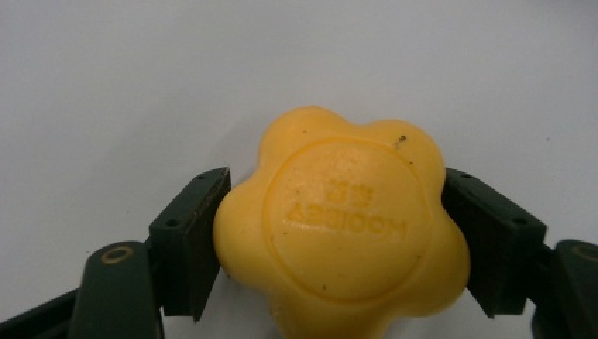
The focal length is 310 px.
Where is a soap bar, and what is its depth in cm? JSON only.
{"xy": [339, 238], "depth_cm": 6.3}
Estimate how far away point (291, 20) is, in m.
0.125
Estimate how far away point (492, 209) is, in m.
0.068
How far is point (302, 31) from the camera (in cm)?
12.4
